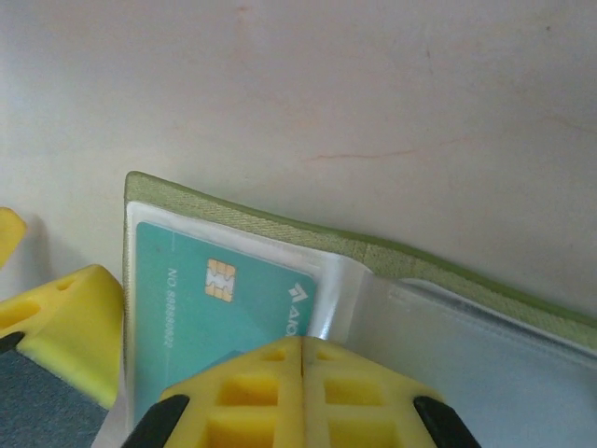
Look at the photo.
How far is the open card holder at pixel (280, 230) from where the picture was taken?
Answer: Estimated at 89 mm.
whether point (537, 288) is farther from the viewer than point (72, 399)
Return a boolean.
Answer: False
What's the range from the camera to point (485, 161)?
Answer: Its depth is about 74 mm.
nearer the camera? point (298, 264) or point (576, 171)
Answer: Closer: point (576, 171)
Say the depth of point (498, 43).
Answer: Somewhere near 69 mm.
